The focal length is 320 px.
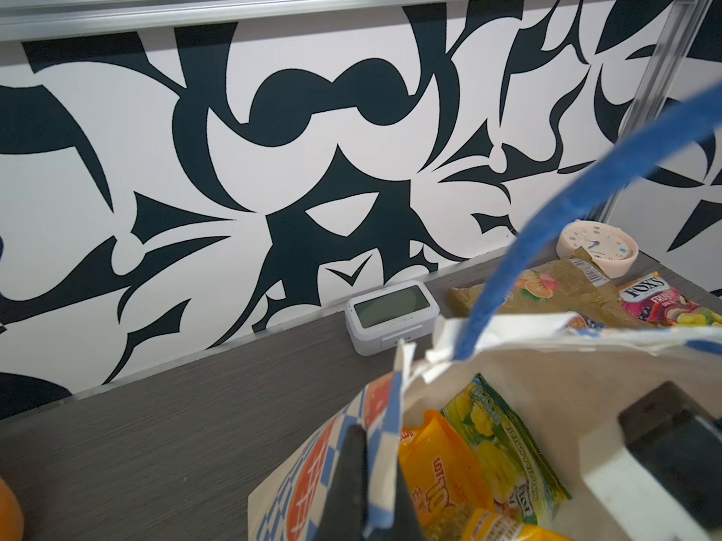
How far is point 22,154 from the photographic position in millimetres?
321

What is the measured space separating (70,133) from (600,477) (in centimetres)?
48.2

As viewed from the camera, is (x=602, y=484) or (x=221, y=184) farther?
(x=221, y=184)

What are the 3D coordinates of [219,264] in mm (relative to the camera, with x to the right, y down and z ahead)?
(-207, -10, 473)

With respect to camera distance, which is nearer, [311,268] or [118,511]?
[118,511]

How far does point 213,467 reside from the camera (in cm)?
38.2

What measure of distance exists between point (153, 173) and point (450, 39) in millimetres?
414

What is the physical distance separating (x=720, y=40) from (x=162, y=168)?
88.8 centimetres

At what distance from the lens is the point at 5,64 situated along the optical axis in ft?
0.928

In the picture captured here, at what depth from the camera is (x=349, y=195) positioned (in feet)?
1.629

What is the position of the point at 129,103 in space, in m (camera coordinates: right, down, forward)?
(-0.241, -0.163, 0.332)

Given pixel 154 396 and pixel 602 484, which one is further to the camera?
pixel 154 396

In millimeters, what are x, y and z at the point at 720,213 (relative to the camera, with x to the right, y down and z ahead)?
(664, -99, 589)

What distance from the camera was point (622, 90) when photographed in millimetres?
613

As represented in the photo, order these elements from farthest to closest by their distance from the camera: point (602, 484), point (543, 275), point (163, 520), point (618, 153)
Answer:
point (543, 275), point (163, 520), point (602, 484), point (618, 153)

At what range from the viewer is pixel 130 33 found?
11.93 inches

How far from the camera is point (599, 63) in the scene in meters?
0.555

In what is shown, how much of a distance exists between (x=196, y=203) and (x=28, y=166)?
0.156 m

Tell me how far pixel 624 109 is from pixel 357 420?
0.840m

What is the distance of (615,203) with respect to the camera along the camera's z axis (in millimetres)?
760

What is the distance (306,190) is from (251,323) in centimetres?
24.0

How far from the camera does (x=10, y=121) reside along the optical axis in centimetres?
30.4

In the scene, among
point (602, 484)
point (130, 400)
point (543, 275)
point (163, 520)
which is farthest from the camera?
point (543, 275)
